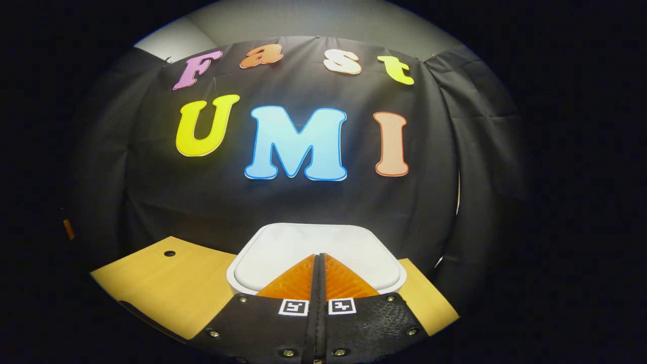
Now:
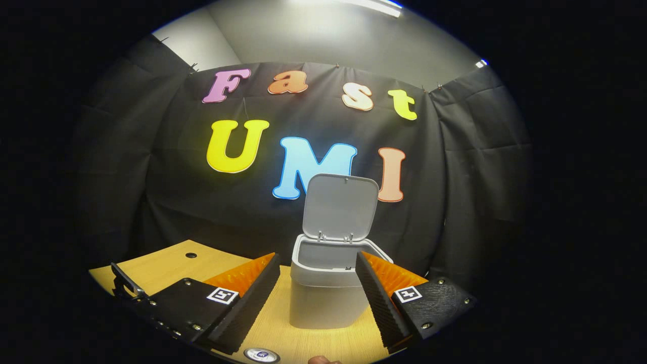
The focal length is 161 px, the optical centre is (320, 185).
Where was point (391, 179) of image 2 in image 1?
[392, 148]
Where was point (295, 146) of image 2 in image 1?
[268, 116]
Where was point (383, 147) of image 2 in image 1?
[379, 111]
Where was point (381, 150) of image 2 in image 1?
[376, 115]
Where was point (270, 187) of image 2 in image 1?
[242, 167]
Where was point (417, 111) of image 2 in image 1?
[413, 77]
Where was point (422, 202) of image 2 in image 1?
[431, 177]
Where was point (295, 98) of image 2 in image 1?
[270, 69]
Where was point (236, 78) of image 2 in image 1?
[207, 60]
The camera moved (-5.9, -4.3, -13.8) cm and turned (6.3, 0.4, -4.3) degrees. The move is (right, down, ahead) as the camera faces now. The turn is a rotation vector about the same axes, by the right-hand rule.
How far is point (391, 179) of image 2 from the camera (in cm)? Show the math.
Same point in image 1: (392, 148)
Lens distortion: too large to triangulate
Depth by eye ≈ 72.9 cm
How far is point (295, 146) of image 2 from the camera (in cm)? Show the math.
Same point in image 1: (268, 116)
Lens distortion: too large to triangulate
Depth by eye ≈ 67.1 cm
